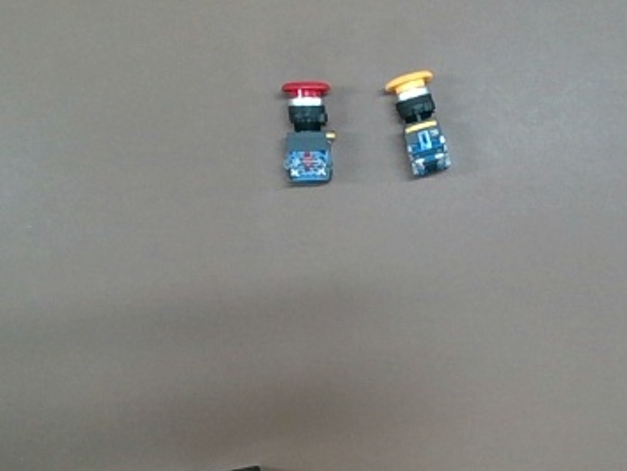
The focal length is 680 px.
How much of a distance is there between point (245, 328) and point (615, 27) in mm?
394

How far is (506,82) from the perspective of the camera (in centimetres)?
55.6

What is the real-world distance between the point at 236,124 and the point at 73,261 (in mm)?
185

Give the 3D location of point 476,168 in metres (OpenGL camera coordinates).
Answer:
(0.136, 0.055, -0.563)

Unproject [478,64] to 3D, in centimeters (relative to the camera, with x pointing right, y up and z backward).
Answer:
(13.4, 13.8, -55.8)

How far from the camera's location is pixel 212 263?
1.957 feet

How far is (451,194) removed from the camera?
0.567 meters

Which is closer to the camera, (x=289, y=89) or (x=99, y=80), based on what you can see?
(x=289, y=89)

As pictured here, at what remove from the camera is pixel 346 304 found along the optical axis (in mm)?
584

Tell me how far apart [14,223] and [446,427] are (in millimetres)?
411

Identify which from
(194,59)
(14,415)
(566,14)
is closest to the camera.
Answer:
(566,14)

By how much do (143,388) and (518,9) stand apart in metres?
0.450

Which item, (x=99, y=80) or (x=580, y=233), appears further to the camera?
(x=99, y=80)

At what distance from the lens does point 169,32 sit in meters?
0.589

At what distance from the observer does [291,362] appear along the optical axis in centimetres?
59.3

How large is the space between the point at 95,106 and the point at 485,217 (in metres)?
0.336

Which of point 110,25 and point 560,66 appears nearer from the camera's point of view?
point 560,66

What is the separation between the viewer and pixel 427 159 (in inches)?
21.15

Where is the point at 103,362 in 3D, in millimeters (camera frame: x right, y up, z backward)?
(-183, -112, -614)

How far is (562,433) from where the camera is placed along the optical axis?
566 mm

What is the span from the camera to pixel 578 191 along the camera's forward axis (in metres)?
0.553

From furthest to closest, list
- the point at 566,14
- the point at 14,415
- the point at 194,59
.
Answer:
1. the point at 14,415
2. the point at 194,59
3. the point at 566,14

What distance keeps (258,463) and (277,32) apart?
367 millimetres
